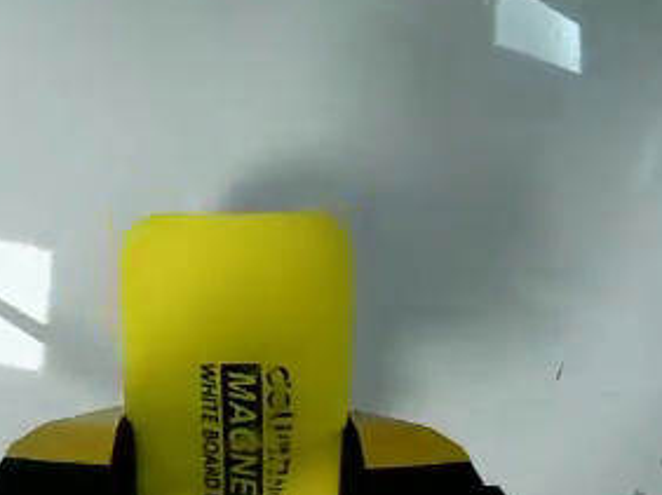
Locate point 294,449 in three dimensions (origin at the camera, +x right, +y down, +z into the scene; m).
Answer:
(-0.006, 0.041, 0.094)

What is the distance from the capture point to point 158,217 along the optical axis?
0.09 meters

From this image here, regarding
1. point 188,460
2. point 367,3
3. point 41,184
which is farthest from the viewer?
point 367,3

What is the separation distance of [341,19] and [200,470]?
0.15m

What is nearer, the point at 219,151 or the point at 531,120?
the point at 219,151

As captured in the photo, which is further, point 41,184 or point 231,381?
point 41,184

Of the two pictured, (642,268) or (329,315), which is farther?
(642,268)

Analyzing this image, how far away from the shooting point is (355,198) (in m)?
0.18

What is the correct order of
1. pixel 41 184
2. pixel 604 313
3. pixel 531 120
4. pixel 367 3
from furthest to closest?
1. pixel 604 313
2. pixel 531 120
3. pixel 367 3
4. pixel 41 184

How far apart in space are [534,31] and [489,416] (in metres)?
0.17

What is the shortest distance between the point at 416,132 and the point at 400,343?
0.08 meters

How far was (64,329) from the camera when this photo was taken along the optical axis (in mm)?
156

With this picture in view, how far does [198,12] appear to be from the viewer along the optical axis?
156mm

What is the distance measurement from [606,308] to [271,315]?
191 millimetres

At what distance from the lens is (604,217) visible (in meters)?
0.21

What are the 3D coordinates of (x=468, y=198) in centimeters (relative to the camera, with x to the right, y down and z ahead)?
(5.4, -1.8, 18.8)

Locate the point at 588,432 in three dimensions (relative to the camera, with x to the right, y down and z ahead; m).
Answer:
(0.138, 0.097, 0.222)

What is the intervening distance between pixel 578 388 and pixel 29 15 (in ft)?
0.94

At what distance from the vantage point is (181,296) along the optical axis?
0.300 feet

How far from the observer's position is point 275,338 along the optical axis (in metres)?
0.09

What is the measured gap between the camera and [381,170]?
0.18 m

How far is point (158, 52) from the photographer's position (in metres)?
0.15

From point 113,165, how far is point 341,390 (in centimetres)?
11.1
